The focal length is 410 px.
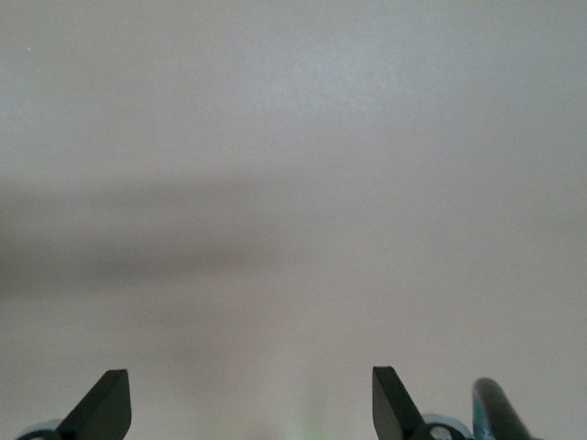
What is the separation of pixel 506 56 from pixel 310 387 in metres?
0.561

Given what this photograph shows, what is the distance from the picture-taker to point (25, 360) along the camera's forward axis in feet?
2.051

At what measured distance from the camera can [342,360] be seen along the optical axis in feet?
2.138

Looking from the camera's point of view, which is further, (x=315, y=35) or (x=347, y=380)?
(x=347, y=380)

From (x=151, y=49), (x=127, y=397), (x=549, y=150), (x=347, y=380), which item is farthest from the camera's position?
(x=347, y=380)

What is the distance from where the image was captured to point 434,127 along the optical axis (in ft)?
1.899

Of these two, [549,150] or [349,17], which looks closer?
[349,17]

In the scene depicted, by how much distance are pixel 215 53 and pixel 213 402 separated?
528 mm

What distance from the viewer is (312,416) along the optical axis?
2.203ft

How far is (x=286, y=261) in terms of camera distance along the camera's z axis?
610 millimetres

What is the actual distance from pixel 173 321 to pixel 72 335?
0.158 meters

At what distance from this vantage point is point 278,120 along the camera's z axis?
0.565 meters

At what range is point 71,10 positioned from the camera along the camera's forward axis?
1.708 feet

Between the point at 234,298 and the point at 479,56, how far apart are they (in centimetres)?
48.2

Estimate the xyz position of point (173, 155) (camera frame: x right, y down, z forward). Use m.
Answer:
(-0.168, -0.090, 0.568)

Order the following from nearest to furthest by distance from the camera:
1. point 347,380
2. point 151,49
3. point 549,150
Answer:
point 151,49
point 549,150
point 347,380

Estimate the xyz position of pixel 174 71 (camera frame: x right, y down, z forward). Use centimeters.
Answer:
(-15.9, -19.7, 54.4)

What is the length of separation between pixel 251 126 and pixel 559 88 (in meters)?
0.426

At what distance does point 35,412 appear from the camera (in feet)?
2.118

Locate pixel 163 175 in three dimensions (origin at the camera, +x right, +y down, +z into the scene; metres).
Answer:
(-0.183, -0.063, 0.573)

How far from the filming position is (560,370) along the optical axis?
0.676 m

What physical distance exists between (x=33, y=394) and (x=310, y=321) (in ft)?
1.513

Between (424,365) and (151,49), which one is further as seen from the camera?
(424,365)
